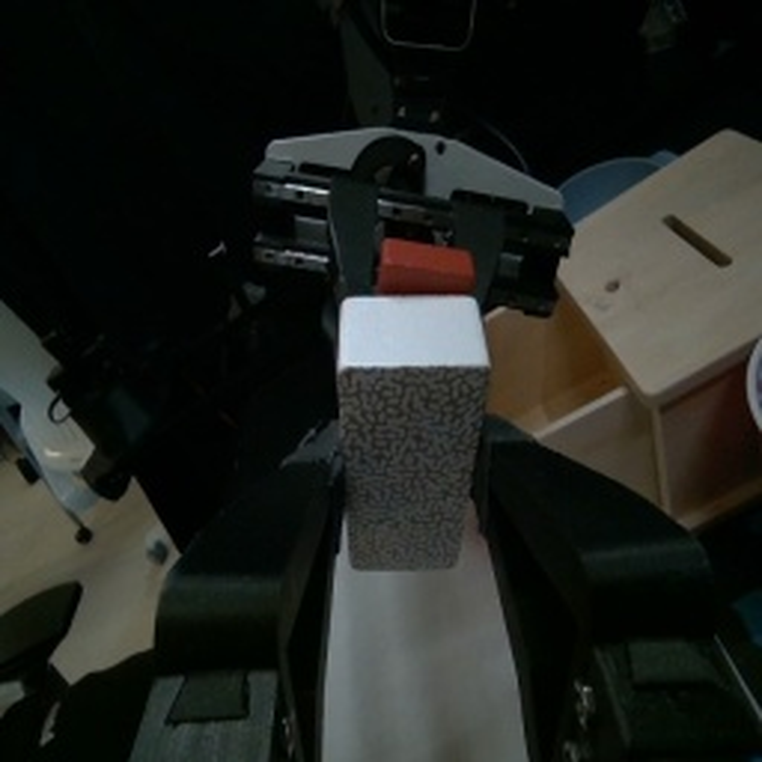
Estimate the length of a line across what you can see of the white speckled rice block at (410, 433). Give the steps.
True size ~ 3.4 cm
Edges: (343, 433), (477, 433)
Size in the image = 477 - 343 = 134 px
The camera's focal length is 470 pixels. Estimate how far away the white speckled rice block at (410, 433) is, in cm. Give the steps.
Depth = focal length * true size / size in the image = 470 * 3.4 / 134 = 11.9 cm
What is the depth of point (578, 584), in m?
0.076
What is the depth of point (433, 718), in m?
0.315
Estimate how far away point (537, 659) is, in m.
0.102
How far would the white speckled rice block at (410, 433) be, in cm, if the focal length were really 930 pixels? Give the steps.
Depth = focal length * true size / size in the image = 930 * 3.4 / 134 = 23.6 cm
